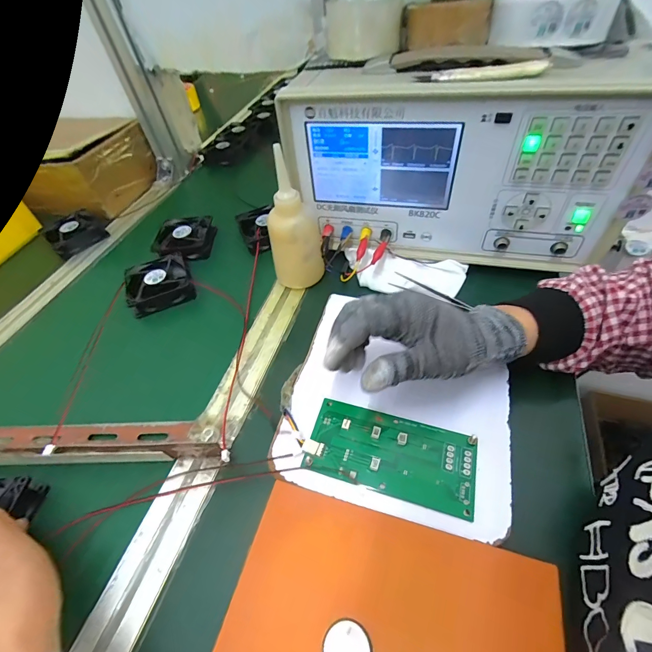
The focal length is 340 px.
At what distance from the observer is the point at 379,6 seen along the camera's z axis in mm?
341

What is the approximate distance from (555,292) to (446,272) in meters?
0.132

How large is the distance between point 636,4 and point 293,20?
376 mm

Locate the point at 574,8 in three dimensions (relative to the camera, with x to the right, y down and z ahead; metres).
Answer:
(0.214, -0.273, 0.297)

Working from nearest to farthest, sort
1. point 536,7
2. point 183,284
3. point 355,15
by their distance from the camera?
point 536,7
point 355,15
point 183,284

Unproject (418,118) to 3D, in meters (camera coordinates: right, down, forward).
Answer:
(0.087, -0.196, 0.325)

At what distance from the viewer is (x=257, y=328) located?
1.338 feet

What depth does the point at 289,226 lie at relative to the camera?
14.73 inches

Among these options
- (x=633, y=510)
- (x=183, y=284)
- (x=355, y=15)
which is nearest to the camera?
(x=633, y=510)

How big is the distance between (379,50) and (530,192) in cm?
21.5

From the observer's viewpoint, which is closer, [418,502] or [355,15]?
[418,502]

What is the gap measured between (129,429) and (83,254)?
0.359 metres

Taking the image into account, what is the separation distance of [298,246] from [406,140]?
0.155m

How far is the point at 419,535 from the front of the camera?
24.6cm

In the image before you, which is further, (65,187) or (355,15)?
(65,187)

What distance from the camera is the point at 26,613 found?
0.198 meters

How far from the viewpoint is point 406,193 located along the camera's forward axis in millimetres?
386

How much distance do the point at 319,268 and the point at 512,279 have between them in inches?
9.20

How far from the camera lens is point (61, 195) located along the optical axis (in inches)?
22.95

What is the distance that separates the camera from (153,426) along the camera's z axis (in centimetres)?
33.6

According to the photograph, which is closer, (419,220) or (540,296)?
(540,296)

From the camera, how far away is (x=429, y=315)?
248mm

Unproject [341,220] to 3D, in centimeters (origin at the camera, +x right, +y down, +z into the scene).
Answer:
(1.9, -13.3, 43.5)
